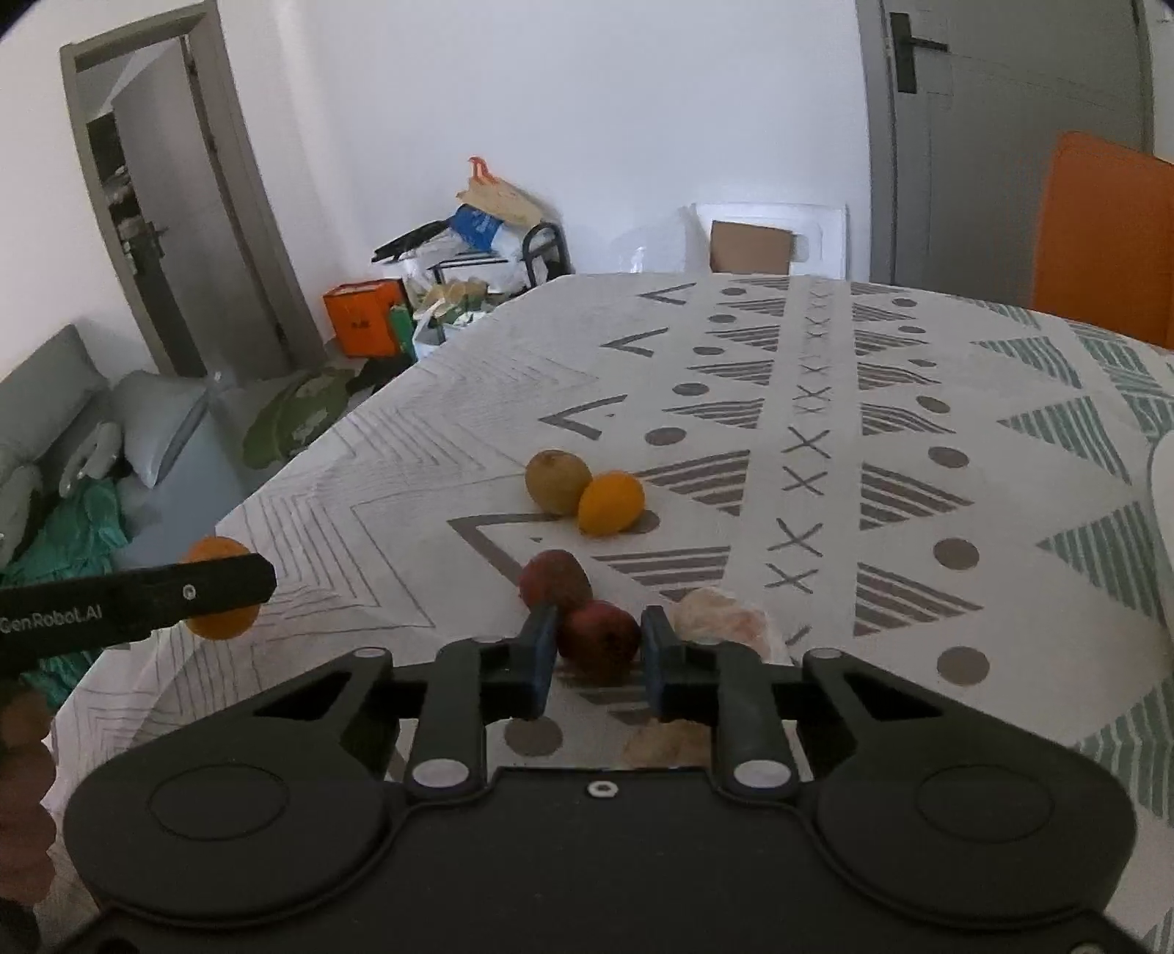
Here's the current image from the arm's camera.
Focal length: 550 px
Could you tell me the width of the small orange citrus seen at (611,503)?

About 2.6 centimetres, judging by the image.

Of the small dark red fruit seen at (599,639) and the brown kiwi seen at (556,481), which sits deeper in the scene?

The brown kiwi.

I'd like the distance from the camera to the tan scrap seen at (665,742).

It's roughly 13.5 centimetres from the lens.

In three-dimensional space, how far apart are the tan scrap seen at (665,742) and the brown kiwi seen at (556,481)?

Close to 11.5 centimetres.

